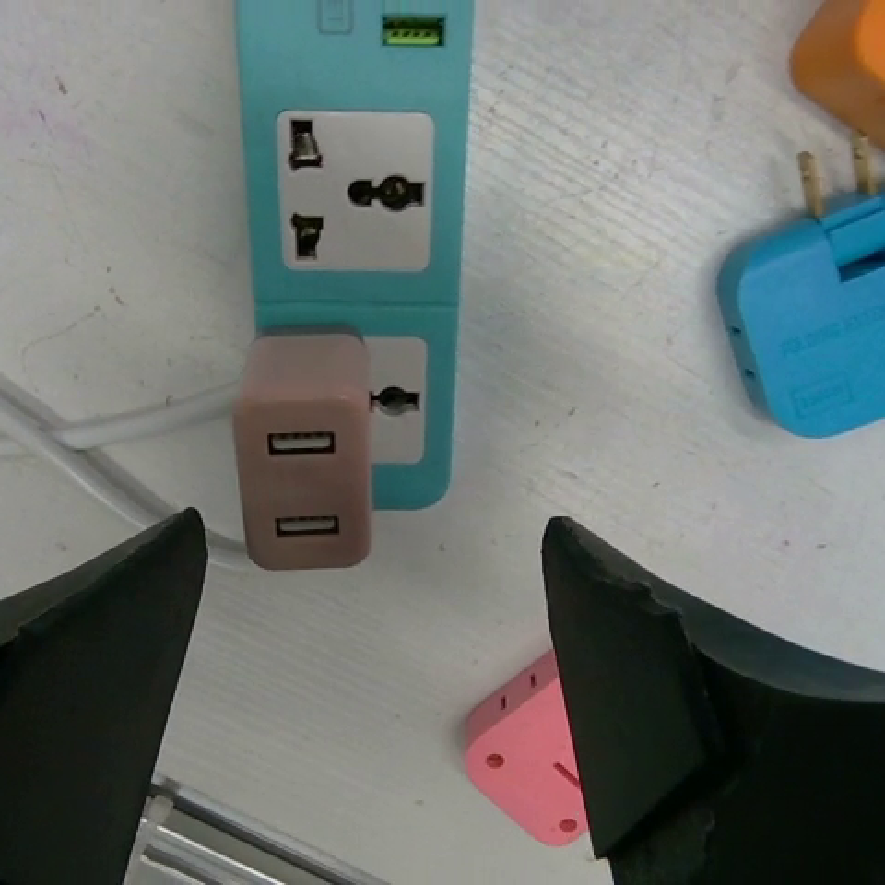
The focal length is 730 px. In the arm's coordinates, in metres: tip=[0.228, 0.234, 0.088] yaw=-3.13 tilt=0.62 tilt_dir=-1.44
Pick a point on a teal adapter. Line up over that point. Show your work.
Teal adapter: pixel (354, 83)
Where the gripper would land: (372, 533)
Error right in the image ≈ -0.006 m
Error up in the image ≈ 0.090 m
Image right, in the arm's axes = (cos(yaw), sin(yaw)) = (cos(-3.13), sin(-3.13)) = (-1.000, -0.012)
Image up, in the arm's axes = (-sin(yaw), cos(yaw)) = (0.012, -1.000)
Move = error right · image right + error up · image up = -0.006 · (-1.000, -0.012) + 0.090 · (0.012, -1.000) = (0.007, -0.090) m
Target = tip + move = (0.228, 0.234) + (0.007, -0.090) = (0.235, 0.144) m
Length of the move = √(0.007² + (-0.090)²) = 0.090 m
Already lined up (within 0.02 m)? 0.090 ≥ 0.02, so no
